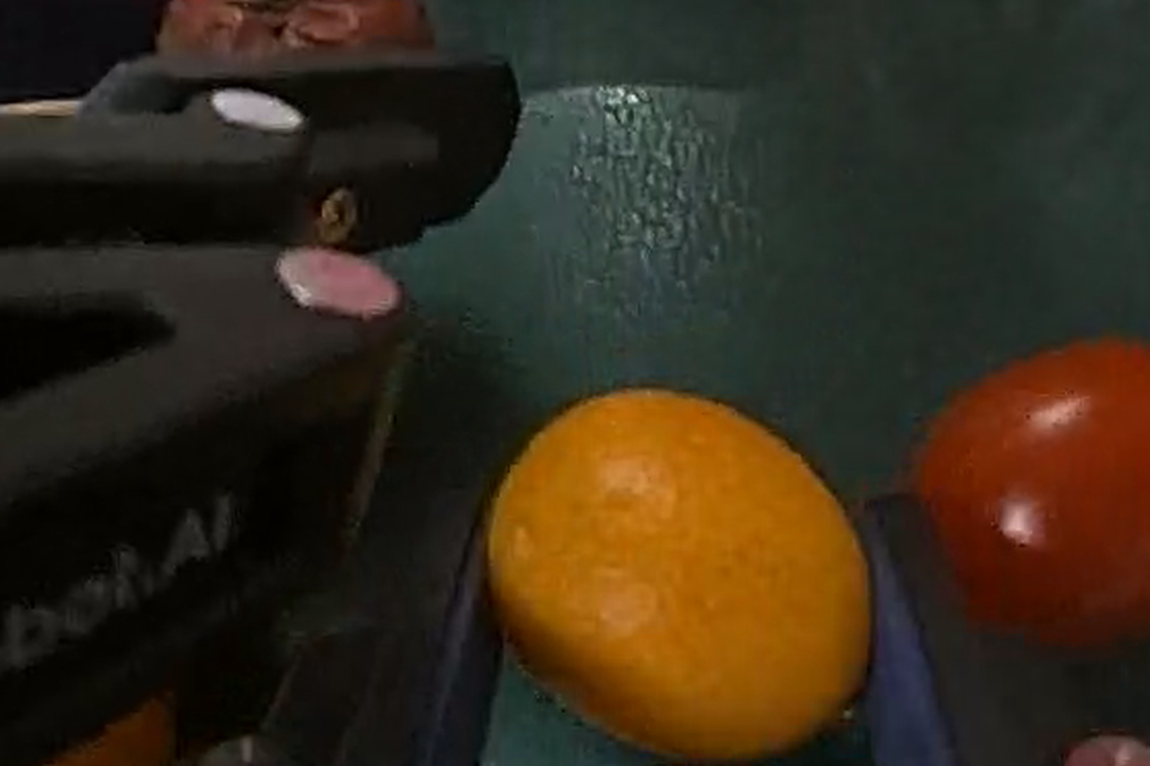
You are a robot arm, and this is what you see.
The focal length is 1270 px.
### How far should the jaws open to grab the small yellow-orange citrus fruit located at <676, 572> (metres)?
I'd estimate 0.038 metres.

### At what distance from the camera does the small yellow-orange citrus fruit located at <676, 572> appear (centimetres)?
10.4 centimetres from the camera.

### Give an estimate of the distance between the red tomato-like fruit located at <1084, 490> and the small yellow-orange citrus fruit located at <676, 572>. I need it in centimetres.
About 4.2 centimetres, straight-line.

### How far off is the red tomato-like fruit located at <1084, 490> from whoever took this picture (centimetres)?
Around 11.7 centimetres.

